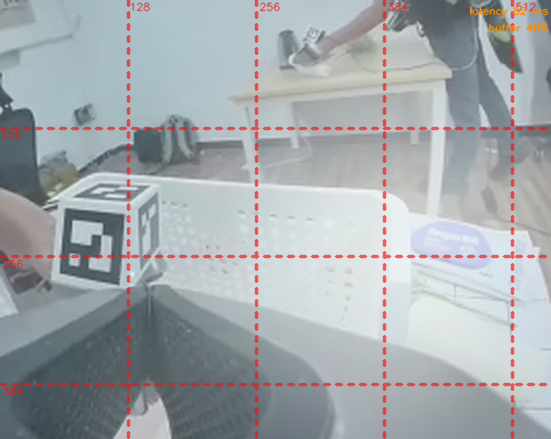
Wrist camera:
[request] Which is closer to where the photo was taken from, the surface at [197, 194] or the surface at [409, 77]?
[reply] surface at [197, 194]
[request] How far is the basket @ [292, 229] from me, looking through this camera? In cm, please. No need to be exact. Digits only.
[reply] 29
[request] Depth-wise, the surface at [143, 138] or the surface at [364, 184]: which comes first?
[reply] surface at [364, 184]
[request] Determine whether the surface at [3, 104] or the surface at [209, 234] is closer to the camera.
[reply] surface at [209, 234]
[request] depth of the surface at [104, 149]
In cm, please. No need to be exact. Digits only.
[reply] 308
